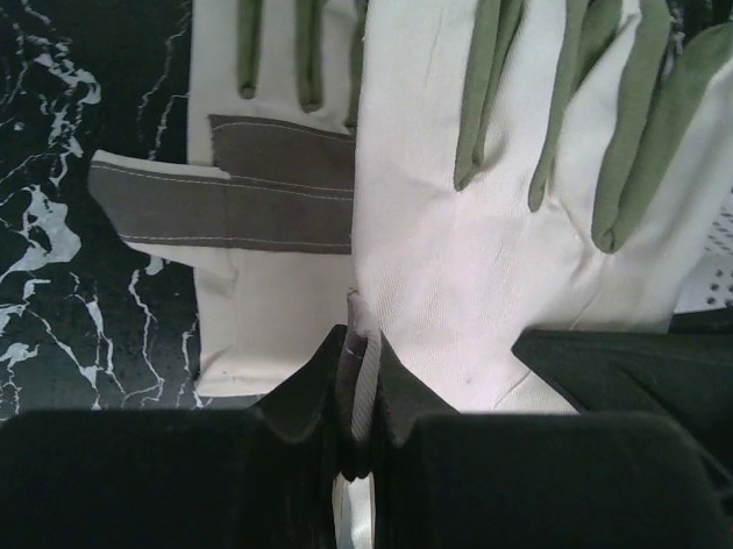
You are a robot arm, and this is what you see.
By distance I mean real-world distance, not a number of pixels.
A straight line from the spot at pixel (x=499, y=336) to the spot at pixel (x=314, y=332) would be 14 cm long.
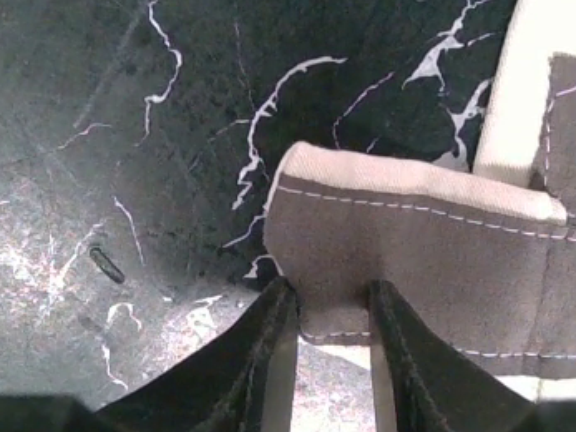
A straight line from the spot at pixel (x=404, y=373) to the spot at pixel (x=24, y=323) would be 10 cm long.
